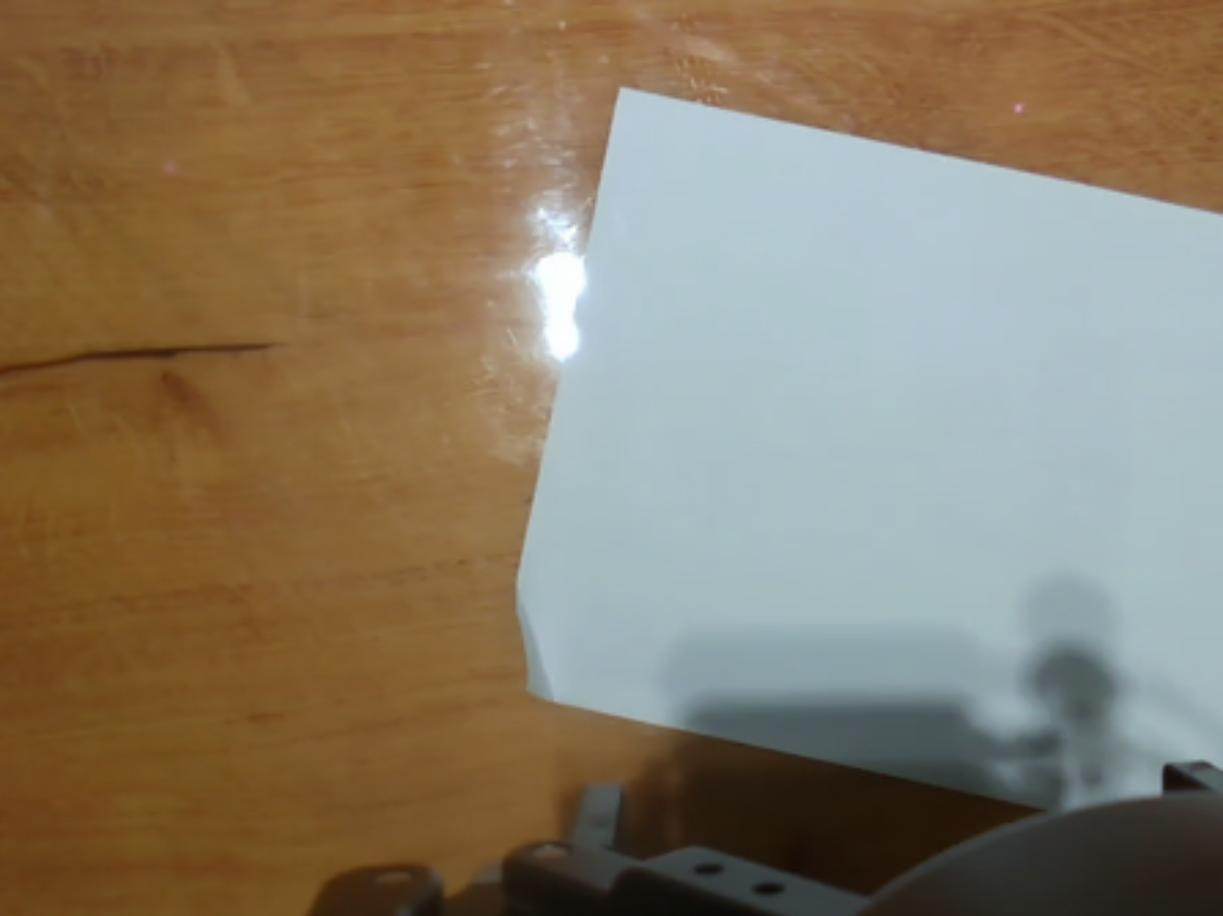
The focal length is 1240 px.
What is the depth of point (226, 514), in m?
0.427
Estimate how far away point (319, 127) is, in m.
0.424
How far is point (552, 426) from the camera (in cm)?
42.6
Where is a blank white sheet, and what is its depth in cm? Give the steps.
Position in the image: (996, 420)
Edges: (921, 780), (1049, 179)
Apparent size = √((1049 - 921)² + (780 - 179)²) = 614 px
True size ≈ 21.0 cm
Depth = focal length · true size / apparent size = 1240 · 21.0 / 614 = 42.4 cm
